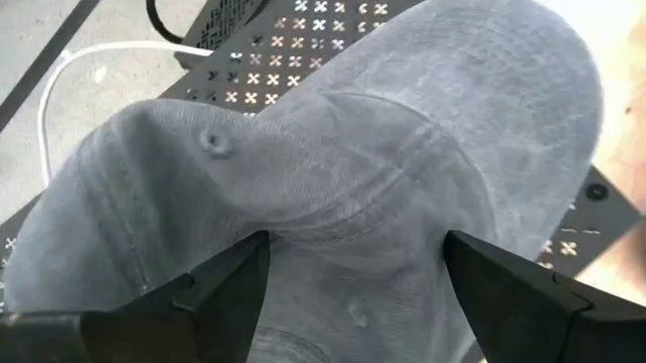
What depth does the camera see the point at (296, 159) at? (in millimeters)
It's roughly 104 mm from the lens.
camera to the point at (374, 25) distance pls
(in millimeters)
182 mm, roughly.
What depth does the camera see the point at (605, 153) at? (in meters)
0.299 m, roughly.
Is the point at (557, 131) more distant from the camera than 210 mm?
No
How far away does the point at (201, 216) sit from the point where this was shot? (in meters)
Roughly 0.111 m from the viewpoint.
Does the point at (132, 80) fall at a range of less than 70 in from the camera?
Yes
